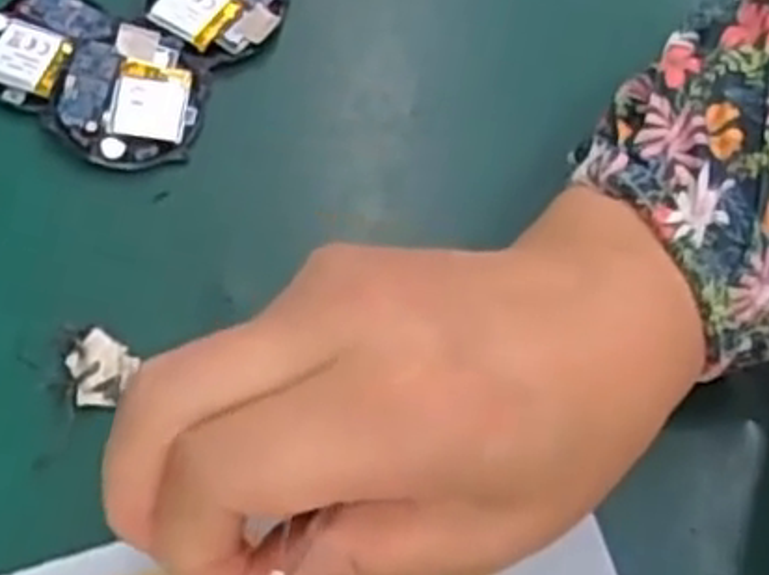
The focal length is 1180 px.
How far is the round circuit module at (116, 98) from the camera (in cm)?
35.2
